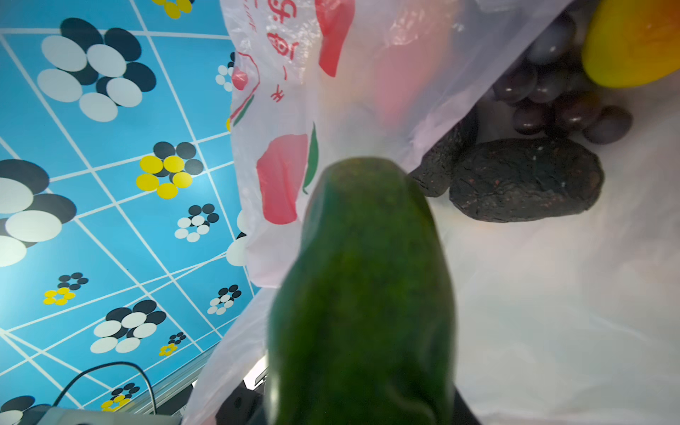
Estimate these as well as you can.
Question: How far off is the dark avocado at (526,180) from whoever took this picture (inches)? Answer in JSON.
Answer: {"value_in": 5.2}

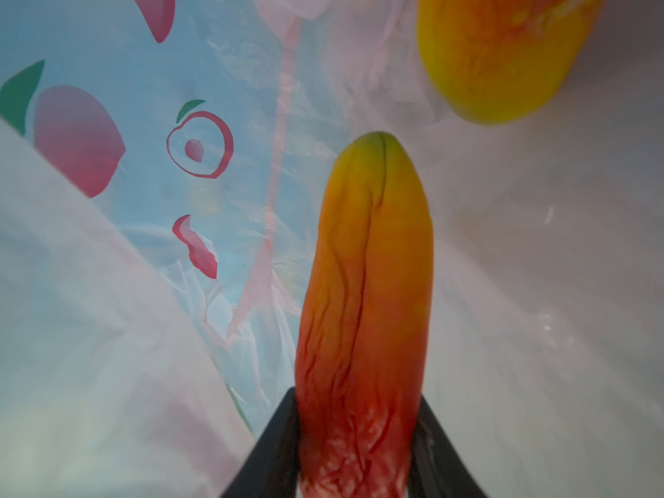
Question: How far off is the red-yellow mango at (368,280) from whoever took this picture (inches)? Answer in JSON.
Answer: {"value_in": 3.0}

